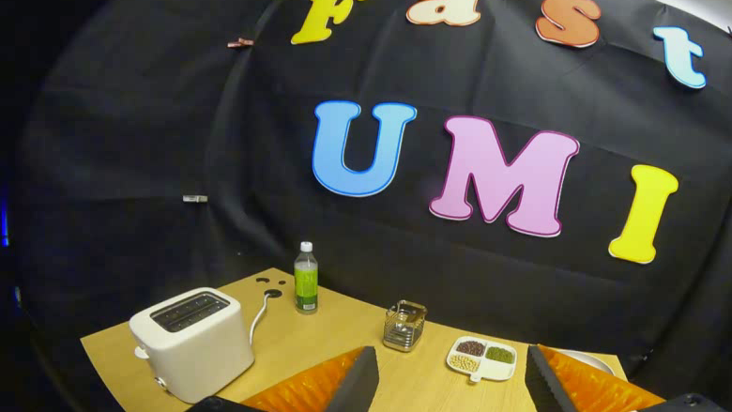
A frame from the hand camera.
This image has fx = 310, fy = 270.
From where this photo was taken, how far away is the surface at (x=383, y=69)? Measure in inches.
34.1

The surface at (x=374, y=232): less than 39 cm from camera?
no

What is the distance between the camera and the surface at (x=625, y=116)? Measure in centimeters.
56.6

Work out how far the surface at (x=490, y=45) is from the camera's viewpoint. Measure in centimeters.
71.8

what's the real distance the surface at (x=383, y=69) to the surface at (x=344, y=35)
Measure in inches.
10.3

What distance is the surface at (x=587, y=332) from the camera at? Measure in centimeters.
63.6

